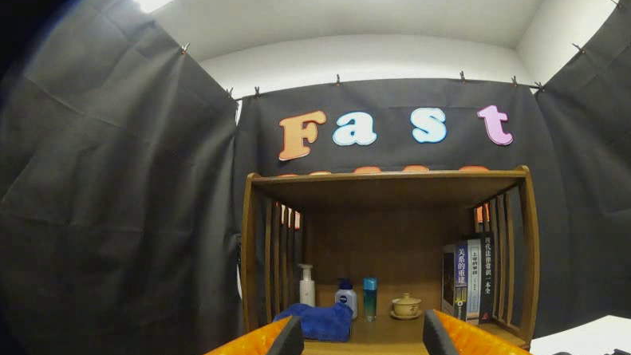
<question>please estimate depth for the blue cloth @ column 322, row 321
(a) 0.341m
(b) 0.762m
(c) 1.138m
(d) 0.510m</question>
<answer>(d)</answer>
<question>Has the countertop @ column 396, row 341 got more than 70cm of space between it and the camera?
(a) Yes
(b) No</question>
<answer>(b)</answer>
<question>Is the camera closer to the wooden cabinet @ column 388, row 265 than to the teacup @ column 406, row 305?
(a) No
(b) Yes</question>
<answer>(a)</answer>
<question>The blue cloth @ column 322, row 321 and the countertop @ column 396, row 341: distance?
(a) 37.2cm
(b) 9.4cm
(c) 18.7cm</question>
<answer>(c)</answer>
